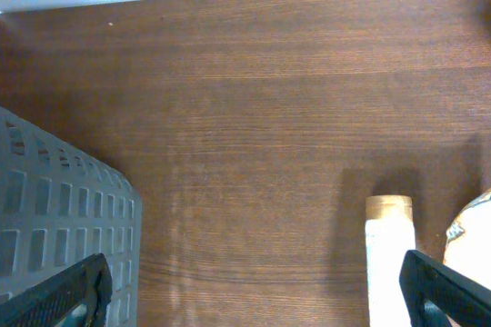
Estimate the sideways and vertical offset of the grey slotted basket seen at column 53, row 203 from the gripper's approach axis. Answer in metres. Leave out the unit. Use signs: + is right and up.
[-0.151, -0.050]
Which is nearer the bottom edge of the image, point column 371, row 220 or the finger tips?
the finger tips
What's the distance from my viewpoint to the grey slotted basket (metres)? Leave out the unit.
0.218
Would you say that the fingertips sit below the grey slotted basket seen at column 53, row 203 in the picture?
yes
